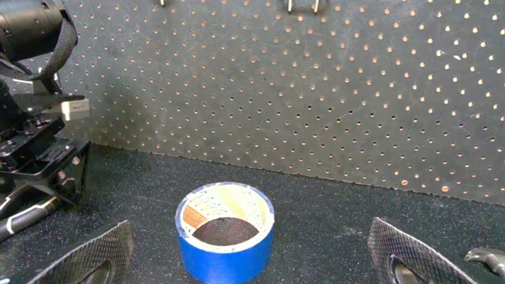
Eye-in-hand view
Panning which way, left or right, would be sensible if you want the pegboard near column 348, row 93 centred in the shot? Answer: right
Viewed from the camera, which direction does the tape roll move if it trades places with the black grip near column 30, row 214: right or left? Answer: left
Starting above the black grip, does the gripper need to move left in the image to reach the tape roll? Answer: no
